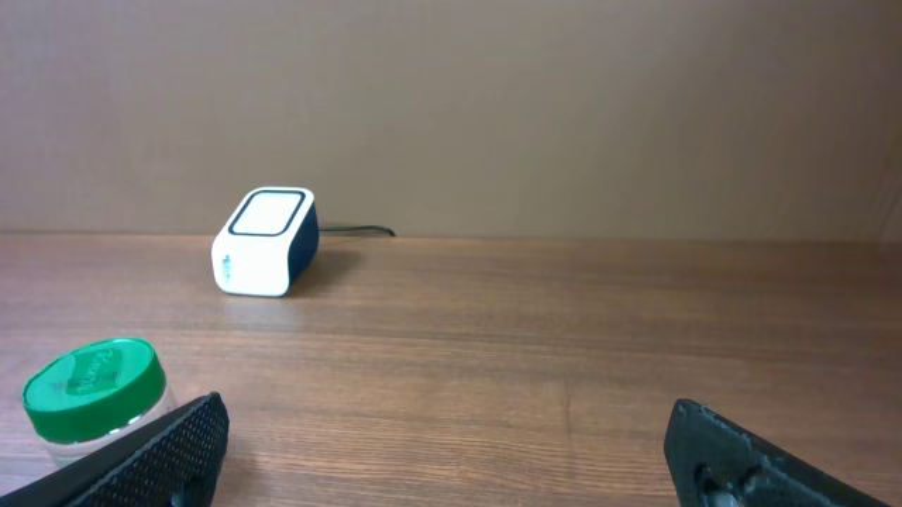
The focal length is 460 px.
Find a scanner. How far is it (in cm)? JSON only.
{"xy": [264, 242], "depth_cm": 48.6}
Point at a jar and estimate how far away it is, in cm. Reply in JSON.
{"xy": [86, 397], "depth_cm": 24.8}
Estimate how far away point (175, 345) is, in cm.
42.8
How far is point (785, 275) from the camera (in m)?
0.521
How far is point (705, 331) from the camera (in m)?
0.428
